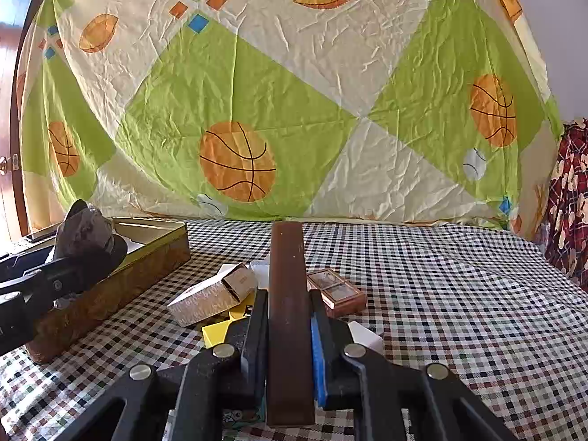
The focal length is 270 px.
which is deeper the small brown case located at [342, 298] or the long brown bar the small brown case
Tell me the width of the long brown bar in the real world. 1.5 cm
